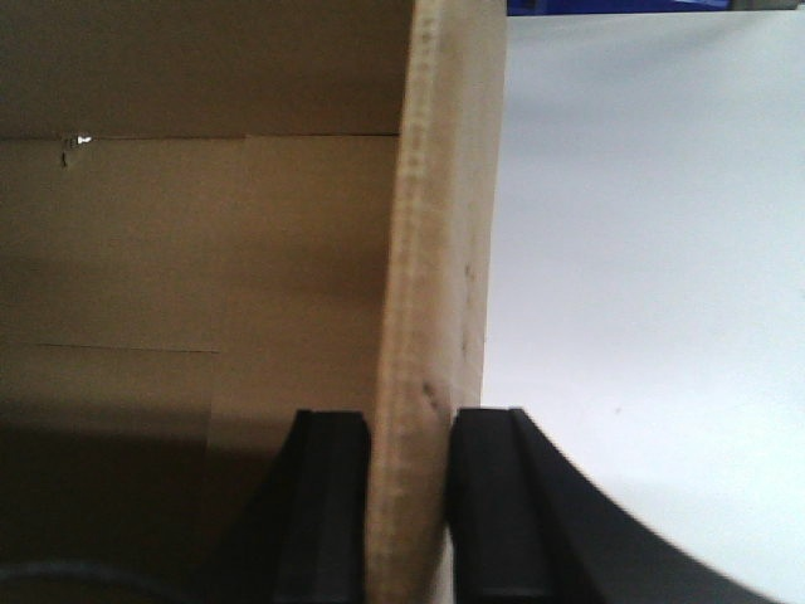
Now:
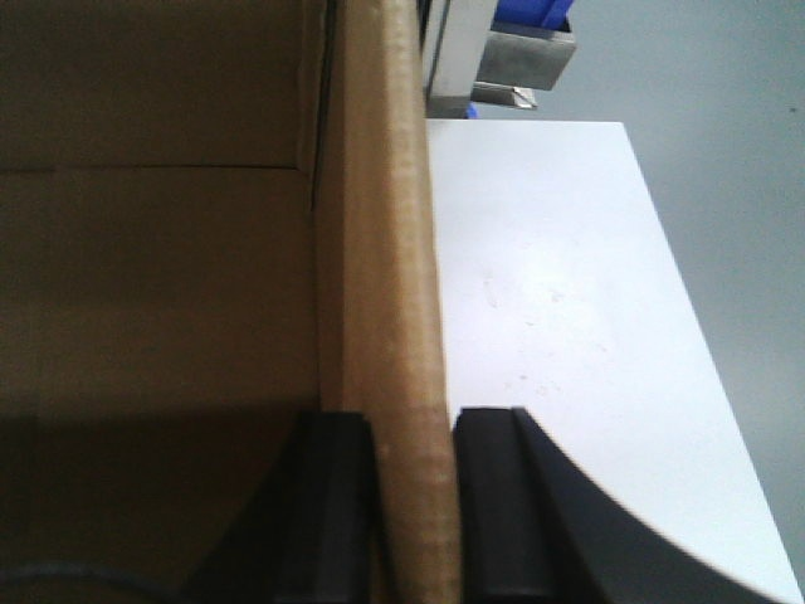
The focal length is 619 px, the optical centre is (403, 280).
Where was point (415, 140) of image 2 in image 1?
moved
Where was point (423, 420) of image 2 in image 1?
moved
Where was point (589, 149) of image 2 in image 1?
out of view
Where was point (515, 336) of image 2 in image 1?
[763, 264]
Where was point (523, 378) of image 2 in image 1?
[771, 308]
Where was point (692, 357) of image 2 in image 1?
out of view
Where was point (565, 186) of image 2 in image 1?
out of view
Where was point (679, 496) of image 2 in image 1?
out of view
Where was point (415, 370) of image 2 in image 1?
moved
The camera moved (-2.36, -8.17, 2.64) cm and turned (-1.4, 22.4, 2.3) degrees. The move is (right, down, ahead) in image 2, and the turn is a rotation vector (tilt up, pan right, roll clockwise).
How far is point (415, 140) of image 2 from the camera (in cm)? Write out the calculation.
Same point in image 1: it moved, so can't triangulate
Depth by eye ~ 10.7 cm
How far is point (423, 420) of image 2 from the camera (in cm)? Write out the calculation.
Same point in image 1: it moved, so can't triangulate
Depth by eye ~ 9.1 cm
